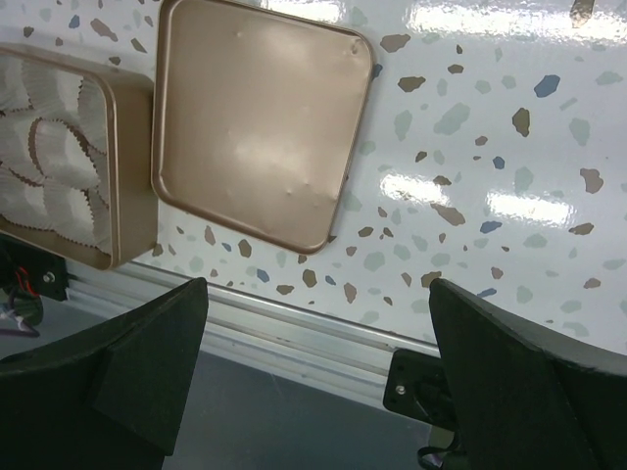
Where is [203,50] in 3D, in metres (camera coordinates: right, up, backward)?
(-0.099, 0.160, -0.321)

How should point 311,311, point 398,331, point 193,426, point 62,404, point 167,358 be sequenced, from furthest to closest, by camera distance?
point 193,426, point 311,311, point 398,331, point 167,358, point 62,404

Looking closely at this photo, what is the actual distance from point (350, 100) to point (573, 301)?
23.3 cm

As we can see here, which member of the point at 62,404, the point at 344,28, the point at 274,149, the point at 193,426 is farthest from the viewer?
the point at 193,426

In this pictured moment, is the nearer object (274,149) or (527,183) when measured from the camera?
(527,183)

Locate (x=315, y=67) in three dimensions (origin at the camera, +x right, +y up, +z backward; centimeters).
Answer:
(-0.4, 13.4, -29.6)

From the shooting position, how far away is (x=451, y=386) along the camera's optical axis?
124mm

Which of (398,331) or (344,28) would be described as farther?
(398,331)

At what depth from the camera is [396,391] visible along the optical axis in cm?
36.8

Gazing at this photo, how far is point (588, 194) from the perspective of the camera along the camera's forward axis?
268mm

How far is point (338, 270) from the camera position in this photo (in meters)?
0.35

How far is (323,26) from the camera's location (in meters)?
0.28

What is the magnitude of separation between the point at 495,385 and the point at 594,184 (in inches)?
9.36

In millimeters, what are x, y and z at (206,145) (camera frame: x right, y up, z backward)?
(-105, 87, -352)

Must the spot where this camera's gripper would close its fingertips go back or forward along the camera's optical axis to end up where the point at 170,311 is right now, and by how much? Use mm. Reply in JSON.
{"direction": "back", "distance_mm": 37}

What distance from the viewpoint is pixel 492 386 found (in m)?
0.10

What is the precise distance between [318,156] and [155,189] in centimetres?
17.1

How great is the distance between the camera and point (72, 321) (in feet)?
1.66

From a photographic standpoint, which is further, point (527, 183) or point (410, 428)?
point (410, 428)

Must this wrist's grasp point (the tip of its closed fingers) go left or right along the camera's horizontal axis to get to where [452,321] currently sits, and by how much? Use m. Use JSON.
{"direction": "right", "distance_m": 0.043}

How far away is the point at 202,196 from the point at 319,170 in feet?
0.41

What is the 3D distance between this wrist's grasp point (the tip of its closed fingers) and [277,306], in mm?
250

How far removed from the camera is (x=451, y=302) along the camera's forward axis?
0.407ft

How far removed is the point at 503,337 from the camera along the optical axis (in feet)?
0.29

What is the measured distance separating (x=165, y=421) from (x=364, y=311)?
0.27 metres

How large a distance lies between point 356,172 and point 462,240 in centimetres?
10.2

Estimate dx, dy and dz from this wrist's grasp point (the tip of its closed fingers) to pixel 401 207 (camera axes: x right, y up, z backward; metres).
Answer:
(0.066, 0.046, -0.165)
